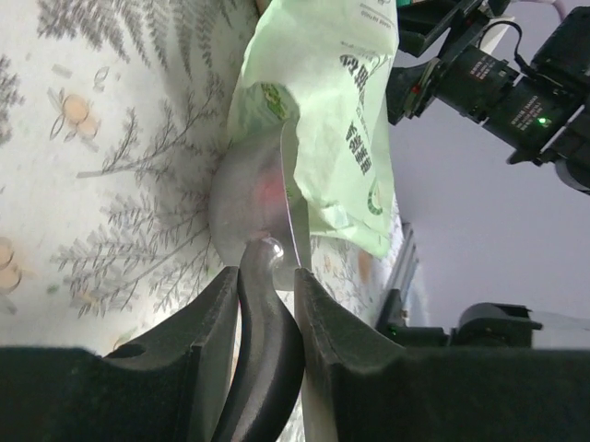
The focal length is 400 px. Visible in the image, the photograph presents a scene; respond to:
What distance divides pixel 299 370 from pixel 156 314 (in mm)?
88

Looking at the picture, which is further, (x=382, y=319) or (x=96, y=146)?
(x=382, y=319)

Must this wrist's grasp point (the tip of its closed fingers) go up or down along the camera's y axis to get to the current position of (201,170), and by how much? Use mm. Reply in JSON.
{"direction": "up", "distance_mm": 47}

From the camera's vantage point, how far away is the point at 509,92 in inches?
14.82

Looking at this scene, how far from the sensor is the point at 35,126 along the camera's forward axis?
12.9 centimetres

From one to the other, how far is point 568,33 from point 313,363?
1.341ft

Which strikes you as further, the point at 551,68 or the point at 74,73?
the point at 551,68

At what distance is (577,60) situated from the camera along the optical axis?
353mm

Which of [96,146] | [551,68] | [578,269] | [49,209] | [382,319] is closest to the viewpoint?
[49,209]

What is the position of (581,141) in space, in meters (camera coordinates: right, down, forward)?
(0.240, -0.067, 0.344)

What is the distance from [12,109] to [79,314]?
0.072m

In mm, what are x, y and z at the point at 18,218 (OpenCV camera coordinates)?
(-88, -1, 120)

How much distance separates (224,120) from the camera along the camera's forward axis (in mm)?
233

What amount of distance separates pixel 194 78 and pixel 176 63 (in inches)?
0.53

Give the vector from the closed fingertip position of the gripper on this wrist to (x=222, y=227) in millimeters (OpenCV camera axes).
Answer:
(-23, -17, 34)

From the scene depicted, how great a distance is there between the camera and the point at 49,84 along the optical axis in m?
0.135

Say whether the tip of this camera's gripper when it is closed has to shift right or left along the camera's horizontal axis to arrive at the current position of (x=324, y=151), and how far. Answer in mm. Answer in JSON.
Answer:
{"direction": "right", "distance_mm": 27}

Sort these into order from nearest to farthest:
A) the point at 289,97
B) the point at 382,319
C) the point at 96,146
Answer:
1. the point at 96,146
2. the point at 289,97
3. the point at 382,319

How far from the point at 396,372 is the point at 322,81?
0.566 ft

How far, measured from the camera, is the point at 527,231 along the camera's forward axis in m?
0.657

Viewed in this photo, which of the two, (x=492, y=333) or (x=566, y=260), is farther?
(x=566, y=260)

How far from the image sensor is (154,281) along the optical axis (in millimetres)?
169

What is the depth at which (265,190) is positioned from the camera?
0.559ft

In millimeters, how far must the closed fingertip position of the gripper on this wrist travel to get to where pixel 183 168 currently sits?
80

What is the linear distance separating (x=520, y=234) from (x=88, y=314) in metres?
0.684

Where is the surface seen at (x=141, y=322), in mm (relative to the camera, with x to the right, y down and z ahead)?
(-64, 42, 160)

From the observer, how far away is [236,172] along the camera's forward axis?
182 mm
